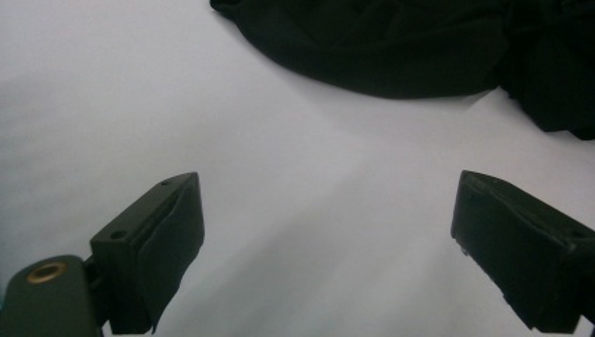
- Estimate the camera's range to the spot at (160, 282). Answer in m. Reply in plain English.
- 0.072 m, roughly.
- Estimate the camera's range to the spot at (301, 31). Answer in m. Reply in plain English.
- 0.210 m, roughly.
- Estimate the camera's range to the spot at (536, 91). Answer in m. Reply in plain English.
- 0.196 m, roughly.
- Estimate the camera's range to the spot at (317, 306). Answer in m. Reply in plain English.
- 0.124 m, roughly.
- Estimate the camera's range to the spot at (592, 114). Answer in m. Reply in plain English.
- 0.184 m, roughly.
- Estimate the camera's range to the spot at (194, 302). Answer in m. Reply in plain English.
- 0.121 m, roughly.
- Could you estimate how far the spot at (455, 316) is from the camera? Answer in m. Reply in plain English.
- Estimated at 0.126 m.
